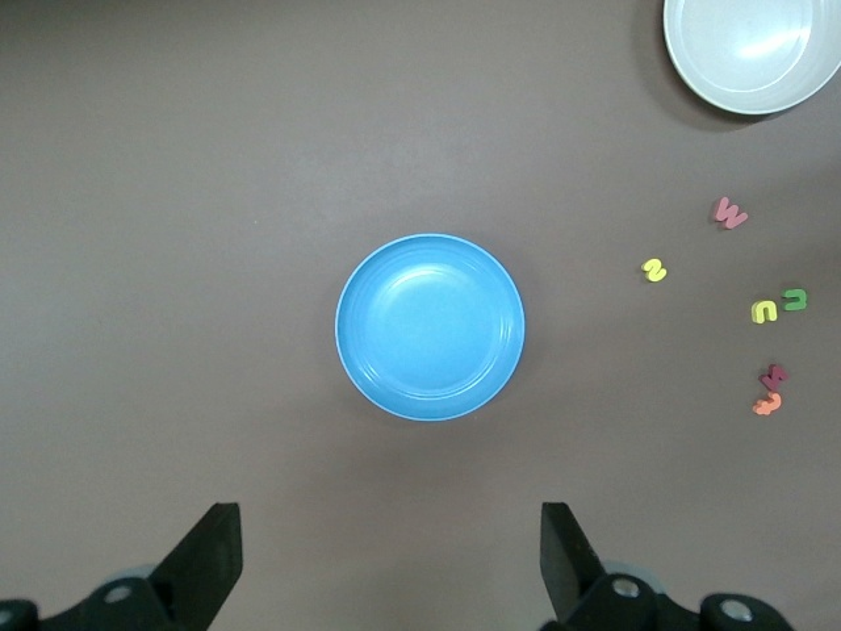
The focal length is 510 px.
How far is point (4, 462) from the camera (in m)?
0.56
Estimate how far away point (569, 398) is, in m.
0.57
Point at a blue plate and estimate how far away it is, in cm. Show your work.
Position in the image: (430, 321)
Opposite edges: (335, 327), (523, 327)
Span in the image = 523 - 335 = 188 px
Actual span ≈ 19.7 cm
Distance = focal length · actual span / span in the image = 510 · 19.7 / 188 = 53.4 cm
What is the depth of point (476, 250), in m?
0.53
